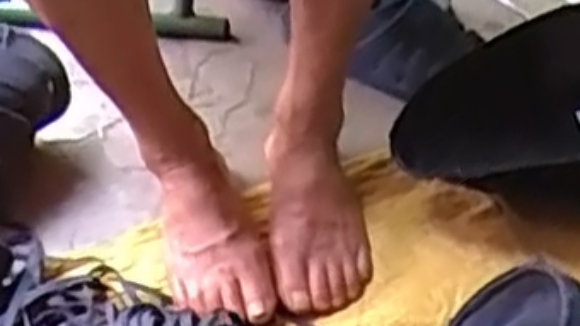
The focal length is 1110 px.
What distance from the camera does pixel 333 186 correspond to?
38.35 inches

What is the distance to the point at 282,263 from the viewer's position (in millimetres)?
951

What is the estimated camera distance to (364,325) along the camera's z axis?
0.926m

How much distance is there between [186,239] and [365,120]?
0.758 ft

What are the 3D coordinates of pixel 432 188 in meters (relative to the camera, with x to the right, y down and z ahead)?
(0.130, 0.024, 1.023)

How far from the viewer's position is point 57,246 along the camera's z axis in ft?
3.193

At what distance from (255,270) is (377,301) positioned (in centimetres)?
10.7

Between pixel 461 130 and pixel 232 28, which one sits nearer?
pixel 461 130

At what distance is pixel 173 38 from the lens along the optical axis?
117.2 cm

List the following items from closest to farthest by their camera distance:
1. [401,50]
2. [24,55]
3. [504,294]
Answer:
[504,294]
[24,55]
[401,50]

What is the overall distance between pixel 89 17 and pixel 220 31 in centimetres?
32.9

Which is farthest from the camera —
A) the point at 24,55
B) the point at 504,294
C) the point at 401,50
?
the point at 401,50

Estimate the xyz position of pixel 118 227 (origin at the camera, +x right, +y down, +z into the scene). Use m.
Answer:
(-0.159, 0.060, 1.018)

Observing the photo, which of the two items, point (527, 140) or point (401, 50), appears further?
point (401, 50)

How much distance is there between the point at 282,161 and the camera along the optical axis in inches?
37.98

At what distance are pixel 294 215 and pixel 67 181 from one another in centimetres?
23.4

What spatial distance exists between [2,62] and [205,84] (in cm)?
23.3

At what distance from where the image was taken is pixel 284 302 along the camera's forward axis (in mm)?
919

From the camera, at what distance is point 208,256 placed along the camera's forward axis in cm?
93.6

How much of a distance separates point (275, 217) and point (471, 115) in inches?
7.66

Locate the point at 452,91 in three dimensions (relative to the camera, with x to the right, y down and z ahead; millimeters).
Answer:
(141, -62, 976)

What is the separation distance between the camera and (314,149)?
3.177 feet

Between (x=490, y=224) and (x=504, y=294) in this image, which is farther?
(x=490, y=224)
